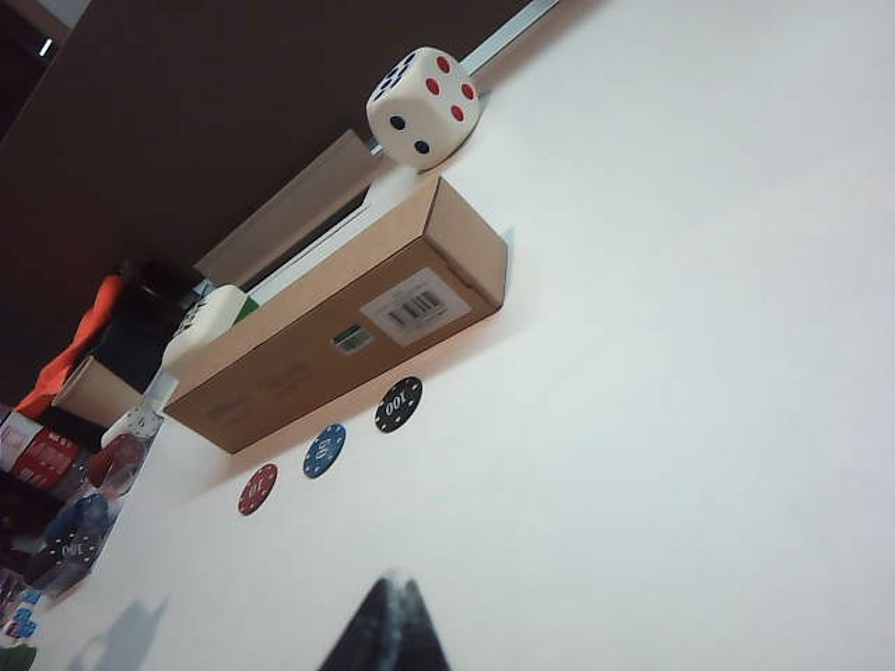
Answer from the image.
xyz of the white die relative to the camera, in cm, axes x right, y down, z forward.
(-3.0, -20.5, 58.0)

Roughly where is the black chip relative to the camera, in cm? Use x right, y down, z forward for the axes and give x, y, z.
(-3.4, 4.3, 38.4)

